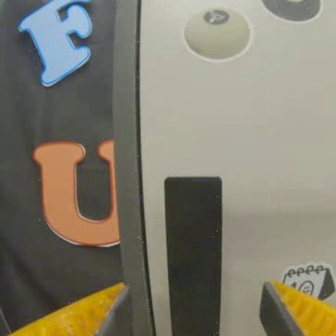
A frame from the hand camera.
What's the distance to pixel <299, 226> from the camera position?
Around 17.2 centimeters.

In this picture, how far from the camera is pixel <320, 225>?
Looks like 17.0 centimeters.

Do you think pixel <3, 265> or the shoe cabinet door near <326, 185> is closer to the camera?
The shoe cabinet door near <326, 185> is closest.

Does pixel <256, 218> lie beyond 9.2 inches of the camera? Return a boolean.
false

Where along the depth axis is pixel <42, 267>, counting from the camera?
It's about 79.1 centimeters away.

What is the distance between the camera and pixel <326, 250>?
I'd estimate 17.1 centimeters.

